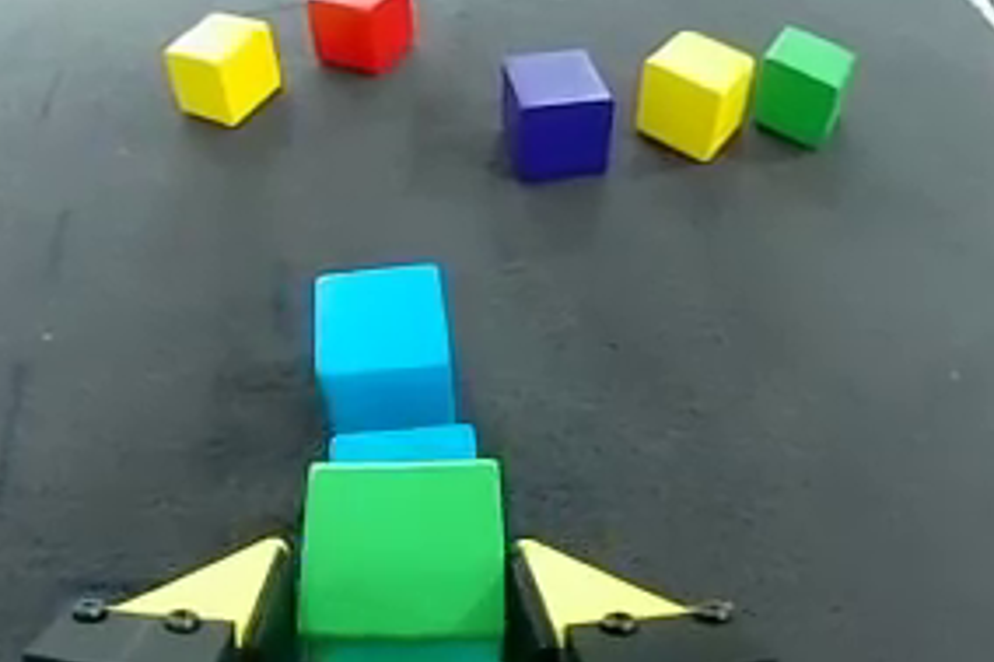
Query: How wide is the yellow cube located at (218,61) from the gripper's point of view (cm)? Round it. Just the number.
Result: 4
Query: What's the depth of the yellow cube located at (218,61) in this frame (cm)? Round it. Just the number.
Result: 26
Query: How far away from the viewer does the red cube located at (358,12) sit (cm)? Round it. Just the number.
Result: 27
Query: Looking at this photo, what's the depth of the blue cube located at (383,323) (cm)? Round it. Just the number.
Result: 17
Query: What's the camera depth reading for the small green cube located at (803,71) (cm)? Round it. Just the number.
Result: 23
